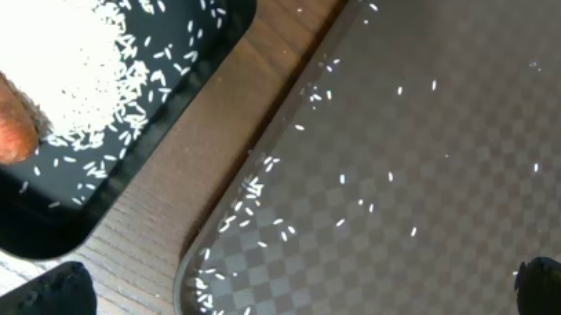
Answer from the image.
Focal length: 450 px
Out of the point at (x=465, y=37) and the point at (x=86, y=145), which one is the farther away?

the point at (x=465, y=37)

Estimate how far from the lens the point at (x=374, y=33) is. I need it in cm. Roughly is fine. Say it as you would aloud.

thirty centimetres

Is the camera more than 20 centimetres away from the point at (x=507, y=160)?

yep

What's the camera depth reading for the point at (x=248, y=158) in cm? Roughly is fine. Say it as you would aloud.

twenty-nine centimetres

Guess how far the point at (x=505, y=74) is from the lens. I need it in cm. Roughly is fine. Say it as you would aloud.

thirty-four centimetres

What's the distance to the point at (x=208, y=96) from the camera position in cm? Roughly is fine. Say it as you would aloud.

twenty-eight centimetres

